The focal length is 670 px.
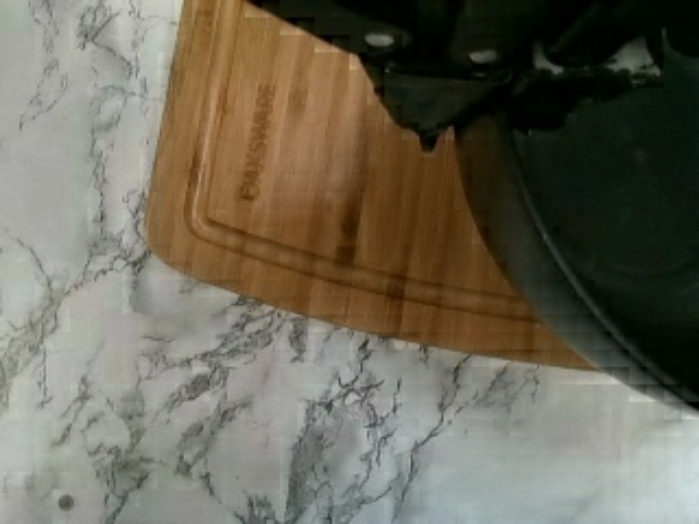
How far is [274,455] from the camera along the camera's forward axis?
276 mm

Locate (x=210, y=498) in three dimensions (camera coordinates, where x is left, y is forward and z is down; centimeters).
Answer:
(5.6, 27.4, 9.6)

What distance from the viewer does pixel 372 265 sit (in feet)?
0.88

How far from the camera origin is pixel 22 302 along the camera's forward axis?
28.5 centimetres

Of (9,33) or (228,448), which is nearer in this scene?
(228,448)

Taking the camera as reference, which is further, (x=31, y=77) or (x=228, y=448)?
(x=31, y=77)

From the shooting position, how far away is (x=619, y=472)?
0.28m

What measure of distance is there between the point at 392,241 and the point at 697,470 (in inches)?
6.08

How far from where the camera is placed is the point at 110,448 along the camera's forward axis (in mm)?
277

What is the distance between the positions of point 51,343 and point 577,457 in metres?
0.22

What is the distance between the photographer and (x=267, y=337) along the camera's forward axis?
0.925 ft

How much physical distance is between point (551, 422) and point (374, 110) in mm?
146

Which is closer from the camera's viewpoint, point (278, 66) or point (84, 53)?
point (278, 66)

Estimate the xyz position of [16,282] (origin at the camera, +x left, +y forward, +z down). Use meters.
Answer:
(0.143, 0.286, 0.009)

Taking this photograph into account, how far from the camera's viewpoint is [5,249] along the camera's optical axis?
0.29 metres

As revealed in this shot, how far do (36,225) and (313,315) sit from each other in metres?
0.13

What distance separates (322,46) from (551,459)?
193 mm

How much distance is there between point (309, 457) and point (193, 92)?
15.7 centimetres

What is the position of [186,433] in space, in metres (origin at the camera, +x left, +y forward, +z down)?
(0.067, 0.277, 0.071)

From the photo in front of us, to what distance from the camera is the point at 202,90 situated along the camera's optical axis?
0.28 metres

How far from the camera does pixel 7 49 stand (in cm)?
30.0
